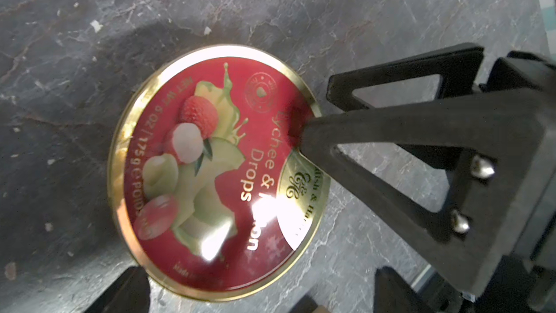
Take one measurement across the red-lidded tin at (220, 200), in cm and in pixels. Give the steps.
True size ~ 9.5 cm
Edge pixels: (198, 50), (235, 298)
Size in the image = sqrt((235 - 198)**2 + (298 - 50)**2) = 251 px
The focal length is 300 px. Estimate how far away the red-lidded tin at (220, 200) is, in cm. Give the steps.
Depth = focal length * true size / size in the image = 300 * 9.5 / 251 = 11.4 cm
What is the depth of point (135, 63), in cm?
14.4
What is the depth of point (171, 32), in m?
0.152
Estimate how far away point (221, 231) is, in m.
0.120
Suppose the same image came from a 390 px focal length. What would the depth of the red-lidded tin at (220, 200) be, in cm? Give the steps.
Depth = focal length * true size / size in the image = 390 * 9.5 / 251 = 14.8 cm
